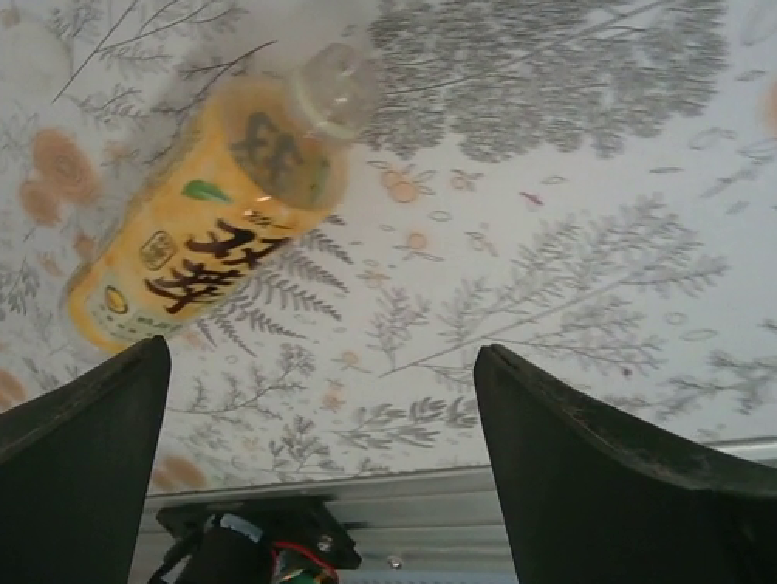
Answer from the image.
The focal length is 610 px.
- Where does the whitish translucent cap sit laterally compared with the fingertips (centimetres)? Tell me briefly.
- That's 0.3 cm right.
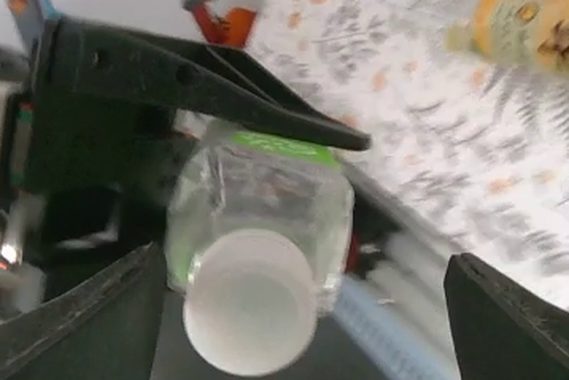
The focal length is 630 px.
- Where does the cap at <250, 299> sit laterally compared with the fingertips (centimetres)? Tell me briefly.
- That's 1.3 cm left.
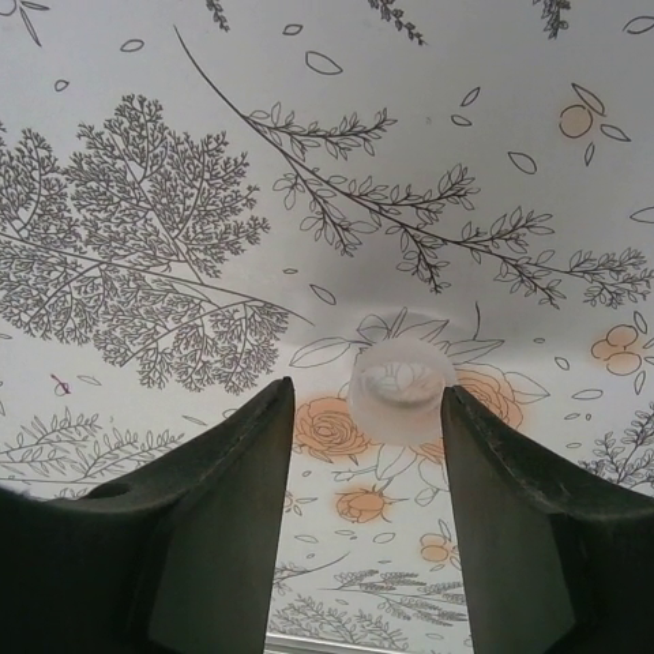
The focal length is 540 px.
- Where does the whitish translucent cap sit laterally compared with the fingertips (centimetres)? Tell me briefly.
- That's 1.1 cm right.
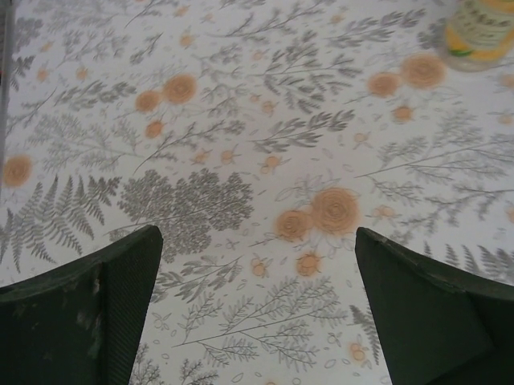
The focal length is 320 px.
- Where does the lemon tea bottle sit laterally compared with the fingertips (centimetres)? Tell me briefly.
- That's 19.2 cm right.
